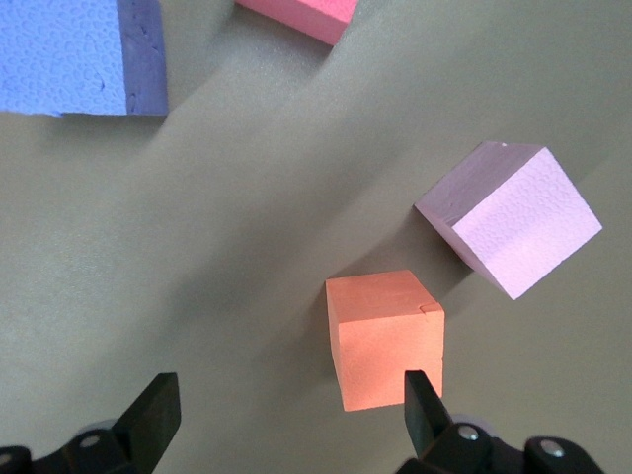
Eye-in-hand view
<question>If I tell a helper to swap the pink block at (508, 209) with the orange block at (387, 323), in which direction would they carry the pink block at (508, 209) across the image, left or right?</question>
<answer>left</answer>
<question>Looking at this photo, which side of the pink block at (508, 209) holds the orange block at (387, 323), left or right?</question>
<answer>left</answer>
